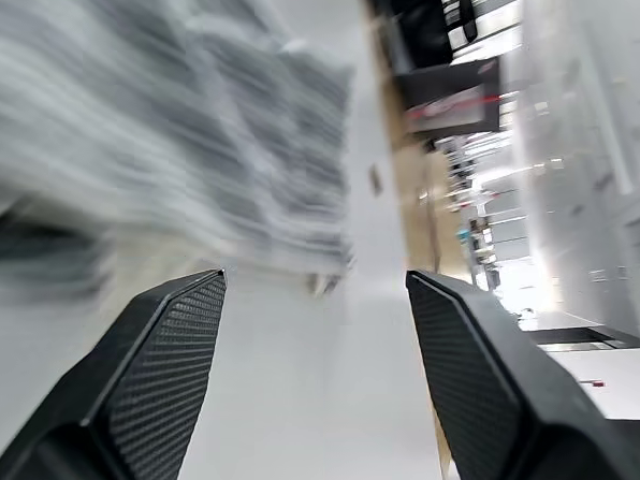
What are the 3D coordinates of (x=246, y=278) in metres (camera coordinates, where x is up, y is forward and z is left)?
(-0.023, 0.195, 0.044)

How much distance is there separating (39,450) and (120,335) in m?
0.020

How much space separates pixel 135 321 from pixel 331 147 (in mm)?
283

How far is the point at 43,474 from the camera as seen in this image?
0.045 meters

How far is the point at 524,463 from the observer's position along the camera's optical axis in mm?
51

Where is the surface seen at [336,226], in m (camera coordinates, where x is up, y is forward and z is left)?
(0.013, 0.305, -0.015)

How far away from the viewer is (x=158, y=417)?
0.063 metres

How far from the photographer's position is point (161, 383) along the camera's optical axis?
65 mm

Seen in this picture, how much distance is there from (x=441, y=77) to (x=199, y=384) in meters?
0.889

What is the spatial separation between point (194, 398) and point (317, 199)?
8.61 inches

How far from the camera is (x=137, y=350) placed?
0.190 feet

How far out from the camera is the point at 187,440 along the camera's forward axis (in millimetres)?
76

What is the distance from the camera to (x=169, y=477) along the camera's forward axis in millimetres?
66

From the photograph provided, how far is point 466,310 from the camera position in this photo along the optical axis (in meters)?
0.067

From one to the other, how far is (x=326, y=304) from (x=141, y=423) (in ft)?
0.722

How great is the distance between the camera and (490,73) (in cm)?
76.1

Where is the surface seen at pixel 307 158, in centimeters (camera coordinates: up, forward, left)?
(6.9, 28.3, 1.1)

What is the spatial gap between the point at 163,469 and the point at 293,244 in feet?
0.604
